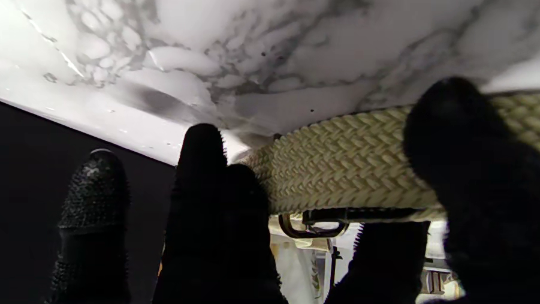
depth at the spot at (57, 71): 0.110 m
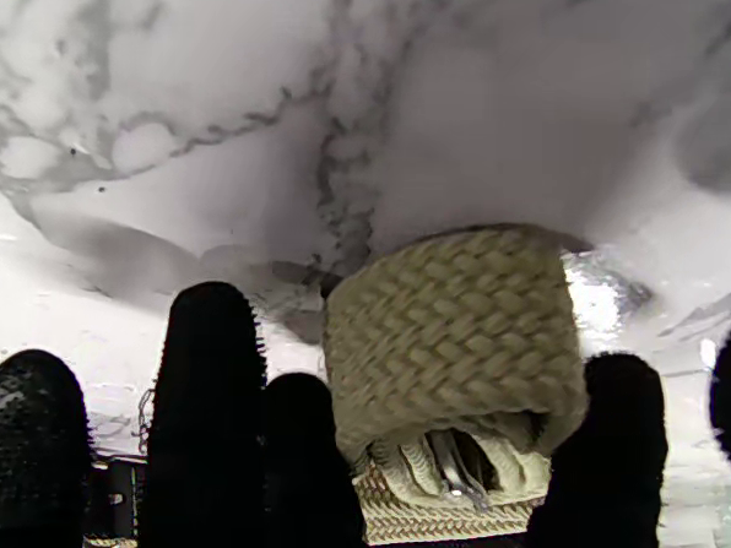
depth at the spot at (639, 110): 0.097 m
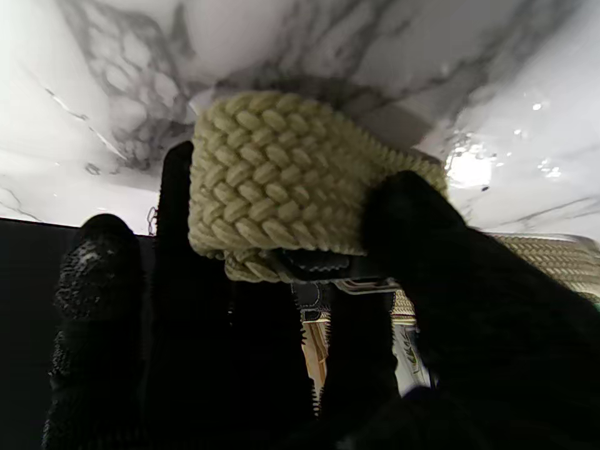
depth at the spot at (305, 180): 0.074 m
